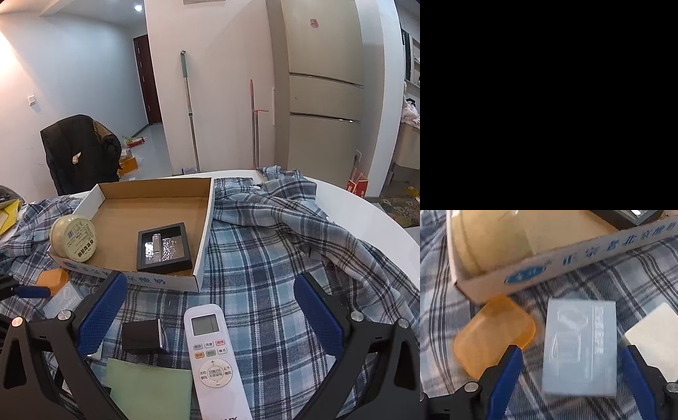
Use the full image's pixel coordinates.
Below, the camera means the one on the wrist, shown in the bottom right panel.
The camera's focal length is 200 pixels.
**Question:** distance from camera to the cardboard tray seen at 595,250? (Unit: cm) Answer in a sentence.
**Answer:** The cardboard tray seen at 595,250 is at a depth of 14.2 cm.

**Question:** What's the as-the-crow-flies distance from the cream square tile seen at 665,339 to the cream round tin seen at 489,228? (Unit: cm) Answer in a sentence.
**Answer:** A straight line from the cream square tile seen at 665,339 to the cream round tin seen at 489,228 would be 13.4 cm long.

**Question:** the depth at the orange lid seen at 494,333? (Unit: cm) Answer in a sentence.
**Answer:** Looking through the camera, the orange lid seen at 494,333 is about 13.0 cm away.

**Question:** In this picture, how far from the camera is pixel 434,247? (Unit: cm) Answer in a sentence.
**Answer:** The distance from the camera to pixel 434,247 is 18.1 cm.

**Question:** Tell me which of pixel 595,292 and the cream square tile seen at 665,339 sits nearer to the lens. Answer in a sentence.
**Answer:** Comparing how far pixel 595,292 and the cream square tile seen at 665,339 are from the camera, the nearer is the cream square tile seen at 665,339.

